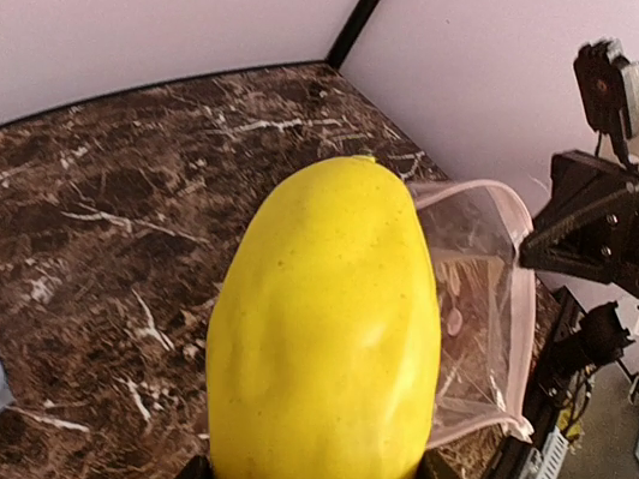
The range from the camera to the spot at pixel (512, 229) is 0.204 m.
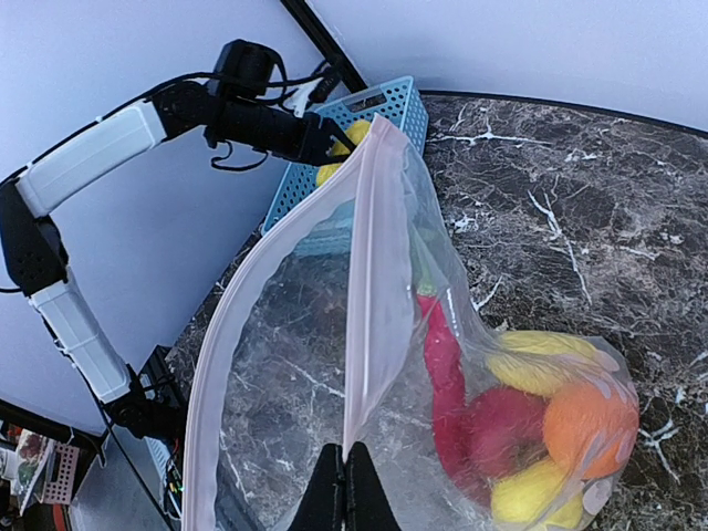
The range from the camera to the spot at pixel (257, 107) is 0.429 m.
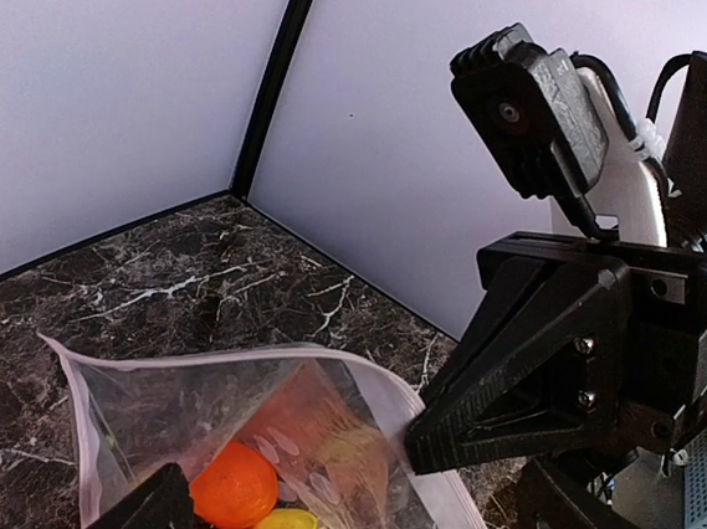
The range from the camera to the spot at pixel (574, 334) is 0.115 m.
